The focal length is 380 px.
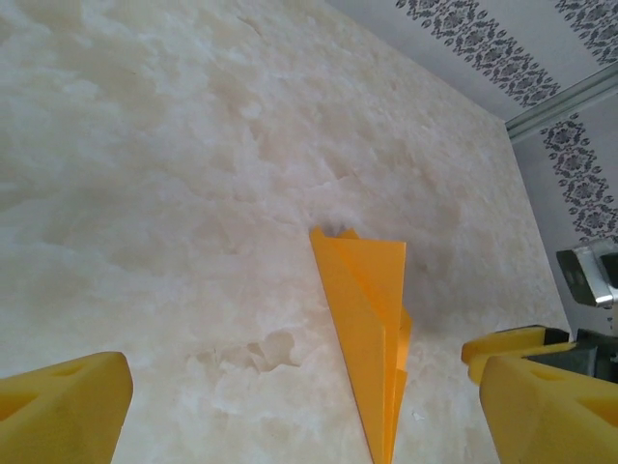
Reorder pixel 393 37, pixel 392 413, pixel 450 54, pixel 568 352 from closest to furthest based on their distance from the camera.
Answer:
1. pixel 568 352
2. pixel 392 413
3. pixel 393 37
4. pixel 450 54

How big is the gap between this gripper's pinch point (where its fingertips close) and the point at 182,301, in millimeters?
168

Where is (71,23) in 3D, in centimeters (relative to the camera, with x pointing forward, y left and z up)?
(25.8, 15.9, 14.5)

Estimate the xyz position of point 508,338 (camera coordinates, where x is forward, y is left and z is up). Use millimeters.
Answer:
(287, -157, -79)

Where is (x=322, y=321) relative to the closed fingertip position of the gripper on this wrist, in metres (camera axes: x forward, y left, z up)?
(0.214, -0.015, -0.035)

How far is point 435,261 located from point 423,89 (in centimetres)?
28.9

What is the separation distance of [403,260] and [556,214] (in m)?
0.61

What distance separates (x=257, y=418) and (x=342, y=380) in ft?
0.27

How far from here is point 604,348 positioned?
8.47 inches

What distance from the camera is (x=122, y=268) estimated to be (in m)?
0.23

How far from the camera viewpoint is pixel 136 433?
0.20 metres

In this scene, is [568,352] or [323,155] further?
[323,155]

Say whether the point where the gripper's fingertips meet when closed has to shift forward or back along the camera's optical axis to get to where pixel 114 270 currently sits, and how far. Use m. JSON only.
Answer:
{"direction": "forward", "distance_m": 0.130}

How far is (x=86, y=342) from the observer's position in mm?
203

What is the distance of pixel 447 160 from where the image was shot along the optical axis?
0.55m

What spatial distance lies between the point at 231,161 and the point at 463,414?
0.33 meters

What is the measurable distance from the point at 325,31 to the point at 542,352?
41.0cm

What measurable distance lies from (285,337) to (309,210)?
11.6 cm

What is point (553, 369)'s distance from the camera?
82 millimetres

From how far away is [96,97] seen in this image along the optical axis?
0.826 ft

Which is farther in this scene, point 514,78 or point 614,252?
point 514,78

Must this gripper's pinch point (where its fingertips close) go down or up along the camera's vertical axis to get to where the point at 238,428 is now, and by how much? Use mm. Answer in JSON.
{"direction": "down", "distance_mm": 87}

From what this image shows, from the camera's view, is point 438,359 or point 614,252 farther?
point 438,359

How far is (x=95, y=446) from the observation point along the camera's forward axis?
81 millimetres

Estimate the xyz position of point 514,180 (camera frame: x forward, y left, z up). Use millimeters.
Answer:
(692, -388, 101)

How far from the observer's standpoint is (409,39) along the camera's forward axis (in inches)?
22.79

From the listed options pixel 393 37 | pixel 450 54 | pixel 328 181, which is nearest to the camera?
pixel 328 181
